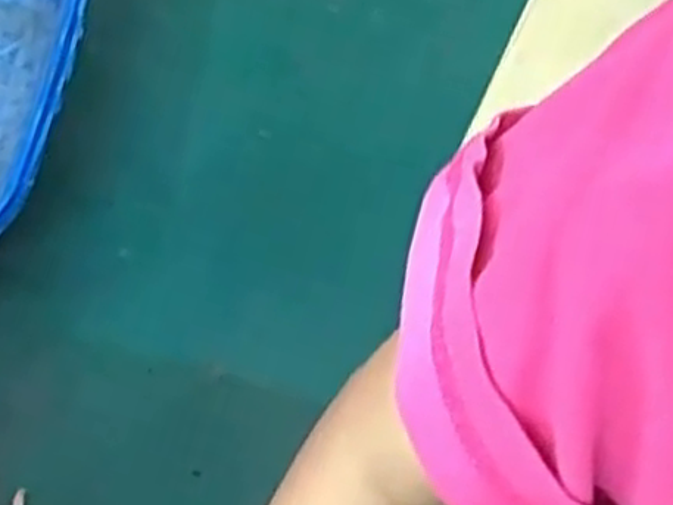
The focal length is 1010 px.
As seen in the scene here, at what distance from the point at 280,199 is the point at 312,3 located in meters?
0.439

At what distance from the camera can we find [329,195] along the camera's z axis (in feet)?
4.082

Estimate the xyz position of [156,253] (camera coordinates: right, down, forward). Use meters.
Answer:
(-0.232, 0.001, 1.289)

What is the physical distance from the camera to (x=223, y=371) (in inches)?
47.31

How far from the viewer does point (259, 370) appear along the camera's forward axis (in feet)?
3.925

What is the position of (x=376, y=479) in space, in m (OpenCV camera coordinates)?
(0.012, 0.072, 0.325)

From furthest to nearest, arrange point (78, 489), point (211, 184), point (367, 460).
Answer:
point (211, 184)
point (78, 489)
point (367, 460)

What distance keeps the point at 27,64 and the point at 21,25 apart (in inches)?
2.64

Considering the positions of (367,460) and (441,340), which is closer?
(441,340)

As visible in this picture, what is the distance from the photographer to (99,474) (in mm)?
1176

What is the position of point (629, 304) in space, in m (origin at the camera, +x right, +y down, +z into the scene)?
(0.054, 0.009, 0.188)

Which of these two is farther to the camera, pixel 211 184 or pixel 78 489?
pixel 211 184

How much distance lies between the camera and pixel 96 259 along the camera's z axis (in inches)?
51.30

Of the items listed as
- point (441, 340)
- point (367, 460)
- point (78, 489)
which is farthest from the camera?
point (78, 489)

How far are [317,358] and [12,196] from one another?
40.1 cm

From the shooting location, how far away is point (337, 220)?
1.233 metres

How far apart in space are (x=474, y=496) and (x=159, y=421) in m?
0.980

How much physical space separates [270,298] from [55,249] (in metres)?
0.315

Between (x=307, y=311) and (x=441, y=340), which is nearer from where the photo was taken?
(x=441, y=340)

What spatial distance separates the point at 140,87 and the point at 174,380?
432 millimetres

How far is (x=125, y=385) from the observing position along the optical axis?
47.95 inches

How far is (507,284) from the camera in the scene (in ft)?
0.759

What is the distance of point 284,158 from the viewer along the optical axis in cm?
127.0
